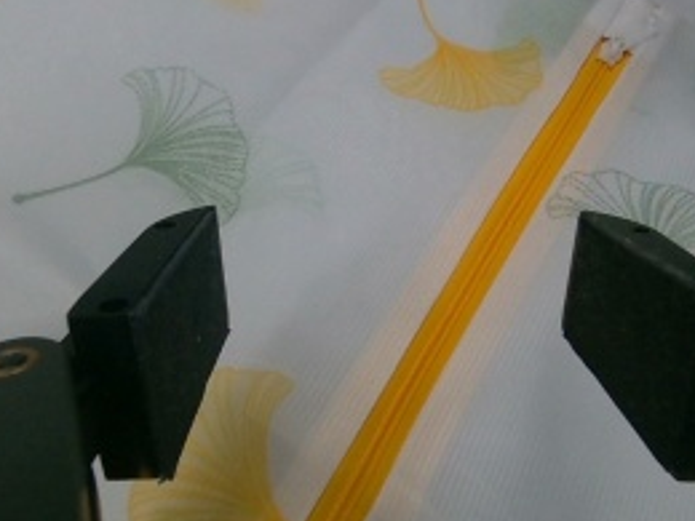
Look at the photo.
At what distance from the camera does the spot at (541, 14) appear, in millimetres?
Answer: The spot at (541, 14) sits about 203 millimetres away.
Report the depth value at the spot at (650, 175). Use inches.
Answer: Approximately 7.0 inches.
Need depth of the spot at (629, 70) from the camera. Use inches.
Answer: About 7.7 inches.
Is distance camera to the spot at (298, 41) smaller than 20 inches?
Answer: Yes
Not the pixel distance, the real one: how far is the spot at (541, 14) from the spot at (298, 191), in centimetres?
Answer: Roughly 11.4 centimetres in a straight line.
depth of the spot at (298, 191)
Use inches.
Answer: Approximately 6.4 inches.
